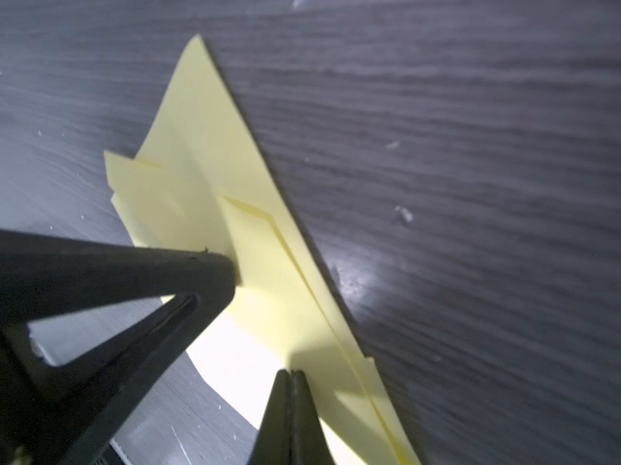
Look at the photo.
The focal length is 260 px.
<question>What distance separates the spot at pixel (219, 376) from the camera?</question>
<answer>~12.3 cm</answer>
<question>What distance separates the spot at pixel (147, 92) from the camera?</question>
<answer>~9.4 cm</answer>
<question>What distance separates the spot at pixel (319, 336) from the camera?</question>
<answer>~8.5 cm</answer>
